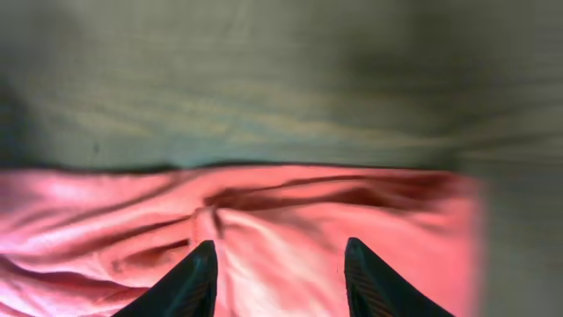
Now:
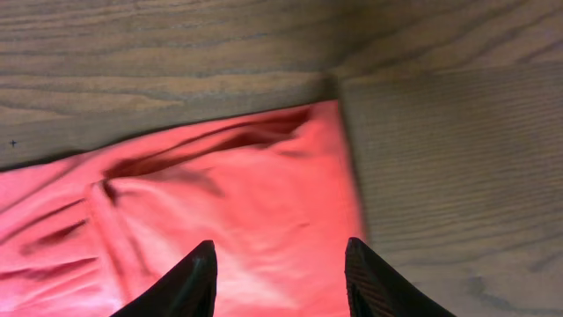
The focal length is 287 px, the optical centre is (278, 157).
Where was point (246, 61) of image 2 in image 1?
[359, 114]
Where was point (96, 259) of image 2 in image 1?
hidden
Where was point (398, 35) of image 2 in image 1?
[517, 118]
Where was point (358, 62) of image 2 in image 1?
[471, 137]
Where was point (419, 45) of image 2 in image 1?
[538, 131]
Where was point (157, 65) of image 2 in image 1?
[269, 100]
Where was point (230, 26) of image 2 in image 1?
[349, 78]
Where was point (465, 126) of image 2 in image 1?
out of view
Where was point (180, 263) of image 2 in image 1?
on the gripper
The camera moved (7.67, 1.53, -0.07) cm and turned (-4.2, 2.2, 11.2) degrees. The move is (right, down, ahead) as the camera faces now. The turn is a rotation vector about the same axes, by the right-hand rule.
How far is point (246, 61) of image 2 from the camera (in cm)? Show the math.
Match in image 1: (359, 114)
Lens distortion: small
Corrected for the turn = (359, 114) rotated by (4.2, -2.2, -11.2) degrees = (336, 79)
Parallax in x = 336 − 246 = 90 px
Pixels from centre = 336 − 278 = 58 px
Depth = (focal length × move right − pixels from centre × move ahead) / parallax = (287 × 7.67 − 58 × (-0.07)) / 90 = (2201.29 − (-4.06)) / 90 = 2205.35 / 90 = 24.5 cm
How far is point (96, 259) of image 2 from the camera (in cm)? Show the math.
Match in image 1: hidden, so can't triangulate
Depth ≈ 24.8 cm
